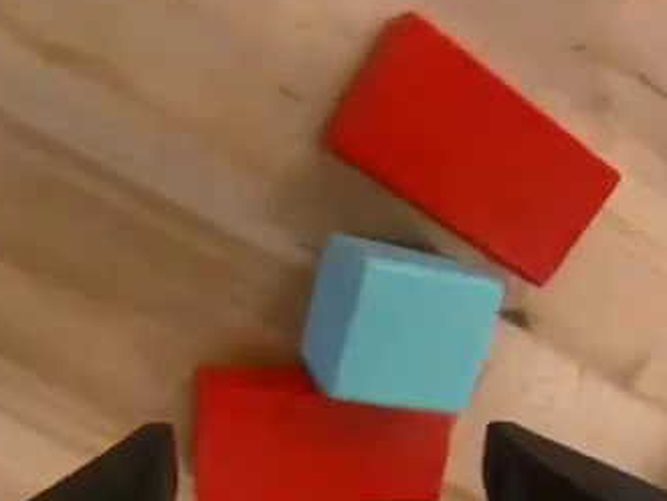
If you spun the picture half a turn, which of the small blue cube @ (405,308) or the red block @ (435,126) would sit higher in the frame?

the small blue cube

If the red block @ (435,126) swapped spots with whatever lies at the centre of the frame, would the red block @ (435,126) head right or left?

left

